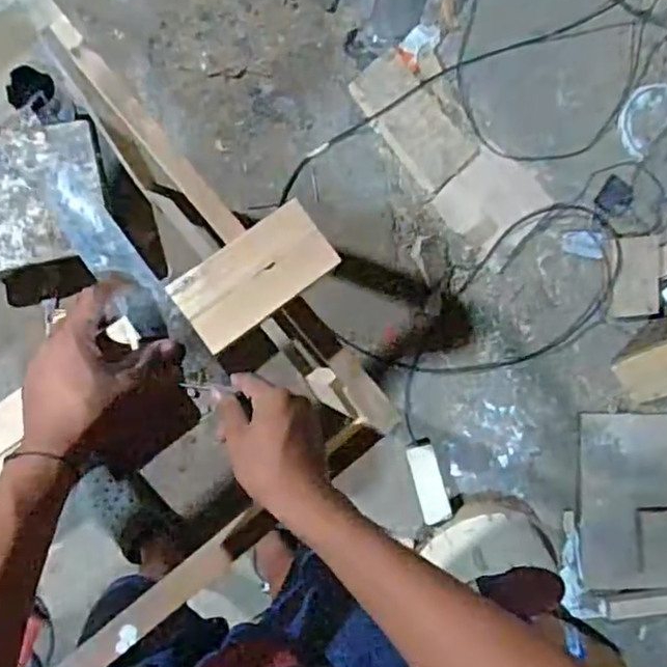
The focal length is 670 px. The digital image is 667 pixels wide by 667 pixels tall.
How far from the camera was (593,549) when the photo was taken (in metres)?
1.45

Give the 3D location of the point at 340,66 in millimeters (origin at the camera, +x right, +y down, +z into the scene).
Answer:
(16, -591, 1480)

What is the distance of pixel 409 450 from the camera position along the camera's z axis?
4.564 feet

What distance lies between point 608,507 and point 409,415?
48.0cm

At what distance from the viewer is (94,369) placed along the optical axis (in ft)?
1.61

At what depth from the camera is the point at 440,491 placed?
1.38 metres

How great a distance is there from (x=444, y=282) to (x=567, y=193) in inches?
14.29

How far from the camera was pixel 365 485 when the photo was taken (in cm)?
143.0

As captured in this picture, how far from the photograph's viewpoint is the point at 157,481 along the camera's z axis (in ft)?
4.44

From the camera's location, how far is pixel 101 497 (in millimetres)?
1303

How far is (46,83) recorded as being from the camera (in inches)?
46.28

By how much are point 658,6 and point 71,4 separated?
133.3 cm

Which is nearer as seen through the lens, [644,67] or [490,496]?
[490,496]

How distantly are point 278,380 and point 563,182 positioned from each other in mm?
809

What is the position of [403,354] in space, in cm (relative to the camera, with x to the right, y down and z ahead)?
(15.0, 4.5, 144.4)

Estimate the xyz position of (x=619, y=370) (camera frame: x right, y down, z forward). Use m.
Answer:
(0.637, 0.083, 1.502)

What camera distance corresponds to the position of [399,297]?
1.45 m

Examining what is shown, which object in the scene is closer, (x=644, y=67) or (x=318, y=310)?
(x=318, y=310)

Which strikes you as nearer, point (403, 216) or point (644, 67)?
point (403, 216)

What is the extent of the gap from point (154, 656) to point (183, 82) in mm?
1202

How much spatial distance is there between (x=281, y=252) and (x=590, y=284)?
1.14 meters
